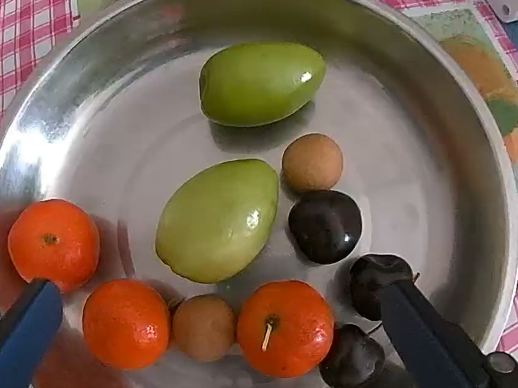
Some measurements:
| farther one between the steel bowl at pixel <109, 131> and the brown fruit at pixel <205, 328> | steel bowl |
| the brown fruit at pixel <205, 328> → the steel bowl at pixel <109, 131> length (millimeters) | 102 |
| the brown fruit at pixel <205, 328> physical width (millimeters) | 23 |
